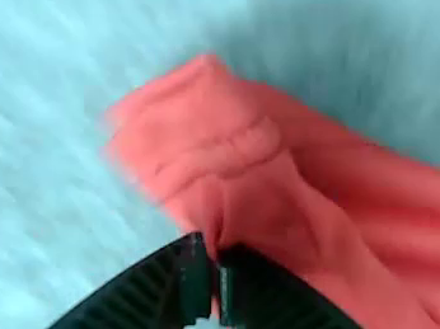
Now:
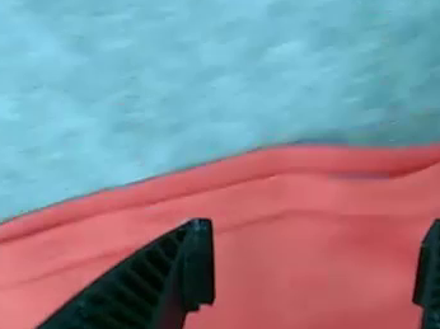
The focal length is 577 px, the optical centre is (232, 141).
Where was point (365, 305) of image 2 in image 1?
out of view
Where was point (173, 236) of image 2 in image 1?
on the gripper
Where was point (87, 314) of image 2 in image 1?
on the gripper
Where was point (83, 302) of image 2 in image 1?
on the gripper
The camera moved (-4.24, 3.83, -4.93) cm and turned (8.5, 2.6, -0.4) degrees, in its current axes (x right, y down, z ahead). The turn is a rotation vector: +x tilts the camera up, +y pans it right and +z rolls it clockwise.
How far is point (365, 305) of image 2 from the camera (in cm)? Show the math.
In image 1: out of view, so can't triangulate
Depth ≈ 23.3 cm
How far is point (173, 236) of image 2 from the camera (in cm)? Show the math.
In image 1: it moves with the camera, so can't triangulate
Depth ≈ 12.6 cm
